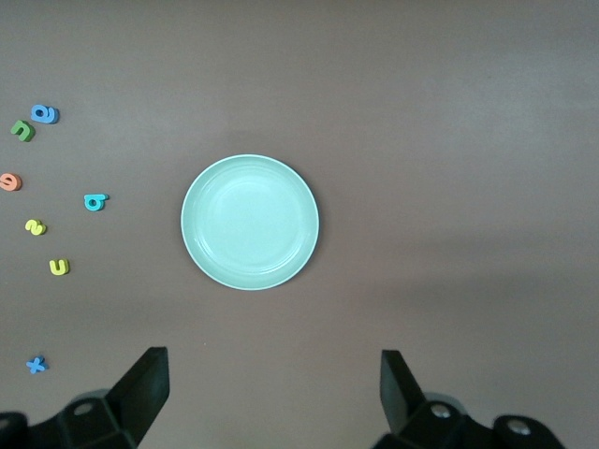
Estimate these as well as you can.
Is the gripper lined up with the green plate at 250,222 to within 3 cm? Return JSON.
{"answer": false}
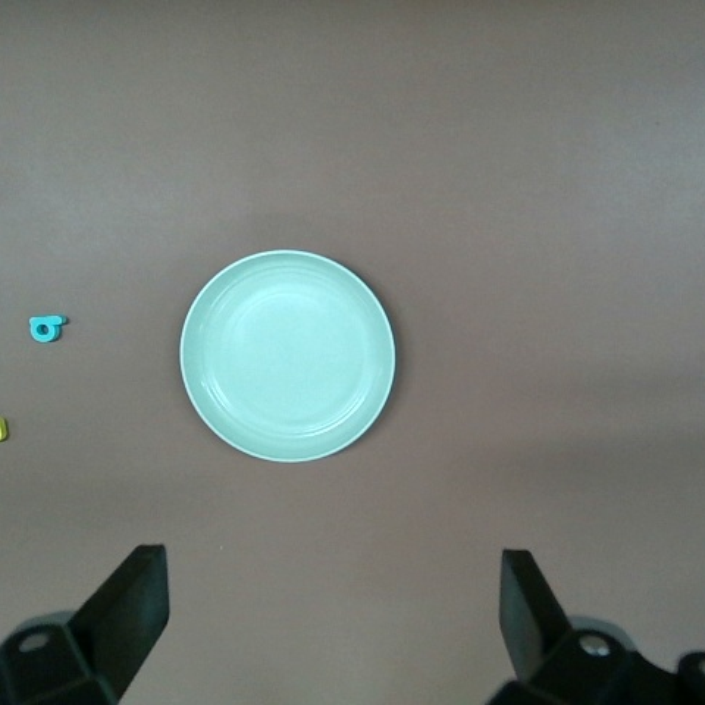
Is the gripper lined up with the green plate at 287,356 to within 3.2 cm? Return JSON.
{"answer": false}
